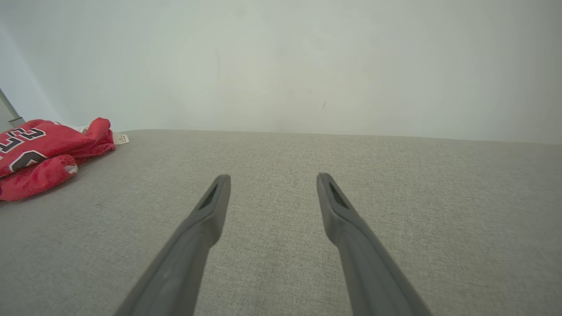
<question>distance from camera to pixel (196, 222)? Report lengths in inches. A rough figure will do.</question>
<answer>3 inches.</answer>
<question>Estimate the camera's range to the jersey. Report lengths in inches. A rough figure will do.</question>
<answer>12 inches.</answer>
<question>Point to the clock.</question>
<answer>No clock in this image.</answer>
